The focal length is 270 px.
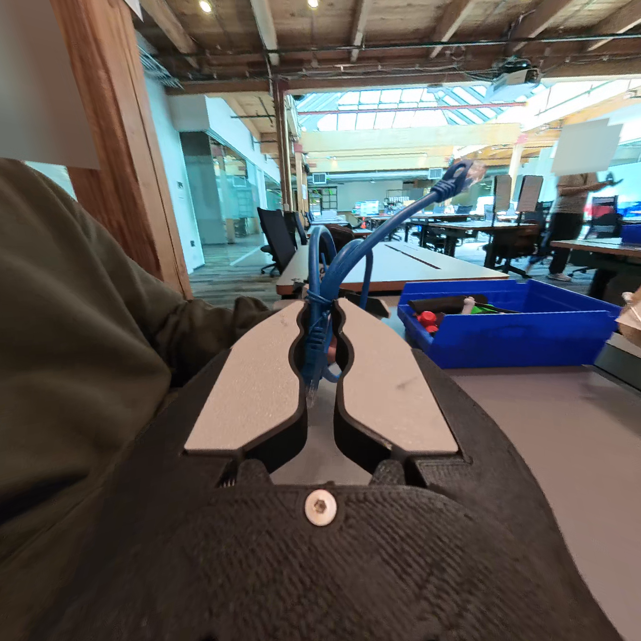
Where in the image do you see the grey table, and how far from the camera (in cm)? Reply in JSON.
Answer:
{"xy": [555, 433], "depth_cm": 32.0}

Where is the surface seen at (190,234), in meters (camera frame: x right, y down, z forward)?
(-2.421, -1.597, 4.995)

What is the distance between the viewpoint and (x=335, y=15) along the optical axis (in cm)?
359.7

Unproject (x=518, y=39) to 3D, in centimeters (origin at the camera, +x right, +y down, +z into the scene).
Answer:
(271.0, -383.6, 367.2)

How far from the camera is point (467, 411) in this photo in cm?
7.3

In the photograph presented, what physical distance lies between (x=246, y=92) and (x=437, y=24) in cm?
299.0

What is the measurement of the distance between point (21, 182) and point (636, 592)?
0.652 meters

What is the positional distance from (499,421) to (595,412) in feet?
0.431

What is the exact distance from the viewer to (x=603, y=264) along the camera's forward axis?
1.671 meters

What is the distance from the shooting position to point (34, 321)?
0.838 feet

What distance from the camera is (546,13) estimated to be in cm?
349.4

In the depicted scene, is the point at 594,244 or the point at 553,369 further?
the point at 594,244

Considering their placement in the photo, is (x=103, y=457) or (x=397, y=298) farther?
(x=397, y=298)

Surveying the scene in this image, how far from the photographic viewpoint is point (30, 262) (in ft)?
0.893

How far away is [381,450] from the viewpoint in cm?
6.6

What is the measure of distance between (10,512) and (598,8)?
22.724 feet

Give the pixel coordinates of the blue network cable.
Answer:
(317, 333)

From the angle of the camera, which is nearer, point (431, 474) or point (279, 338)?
point (431, 474)

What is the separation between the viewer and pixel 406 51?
13.767 feet
